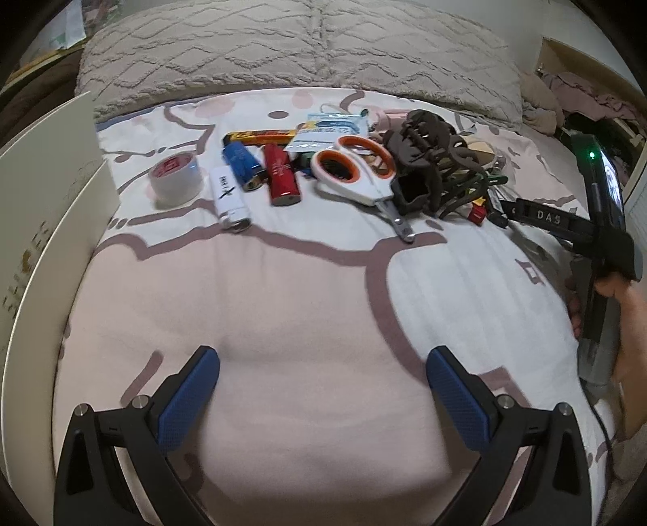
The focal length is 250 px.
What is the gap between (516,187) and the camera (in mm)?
230

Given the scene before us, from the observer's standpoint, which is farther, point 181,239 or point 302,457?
point 181,239

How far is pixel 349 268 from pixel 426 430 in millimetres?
90

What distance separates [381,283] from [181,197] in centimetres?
15.5

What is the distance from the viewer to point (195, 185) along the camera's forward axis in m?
0.165

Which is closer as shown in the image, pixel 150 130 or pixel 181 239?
pixel 181 239

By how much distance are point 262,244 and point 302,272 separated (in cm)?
3.1

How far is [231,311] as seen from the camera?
0.115m

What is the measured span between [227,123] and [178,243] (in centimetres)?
19.4

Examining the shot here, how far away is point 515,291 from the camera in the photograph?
12.9cm

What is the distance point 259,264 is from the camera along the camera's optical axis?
0.434 feet

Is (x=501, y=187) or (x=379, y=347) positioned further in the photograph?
(x=501, y=187)

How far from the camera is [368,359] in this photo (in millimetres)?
104

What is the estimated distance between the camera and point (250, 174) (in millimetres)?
171

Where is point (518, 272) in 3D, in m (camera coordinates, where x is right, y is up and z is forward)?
(0.144, 0.004, 0.139)

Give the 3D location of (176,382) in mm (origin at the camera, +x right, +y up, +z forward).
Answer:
(-53, -38, 75)

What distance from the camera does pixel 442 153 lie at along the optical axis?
0.428 ft

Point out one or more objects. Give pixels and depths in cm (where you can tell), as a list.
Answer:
- scissors (356, 173): 16.1 cm
- box wall (45, 194)
